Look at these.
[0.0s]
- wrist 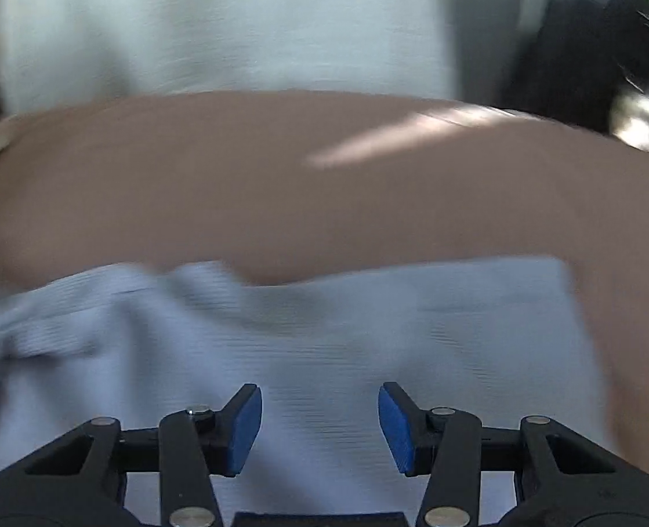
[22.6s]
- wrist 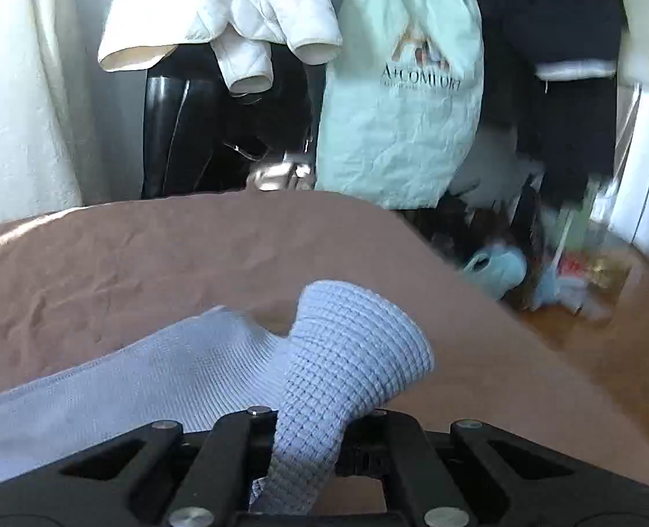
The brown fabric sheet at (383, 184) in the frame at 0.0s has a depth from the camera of 35cm.
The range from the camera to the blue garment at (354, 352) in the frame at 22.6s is 10cm.
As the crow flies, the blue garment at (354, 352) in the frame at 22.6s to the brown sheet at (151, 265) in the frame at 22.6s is 35cm.
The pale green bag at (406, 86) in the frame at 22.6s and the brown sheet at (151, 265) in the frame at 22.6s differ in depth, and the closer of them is the brown sheet.
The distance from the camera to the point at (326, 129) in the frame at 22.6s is 88cm.
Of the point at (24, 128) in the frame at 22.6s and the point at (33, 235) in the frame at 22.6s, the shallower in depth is the point at (33, 235) in the frame at 22.6s.
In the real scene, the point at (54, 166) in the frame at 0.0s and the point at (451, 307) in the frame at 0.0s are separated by 45cm, point to point.
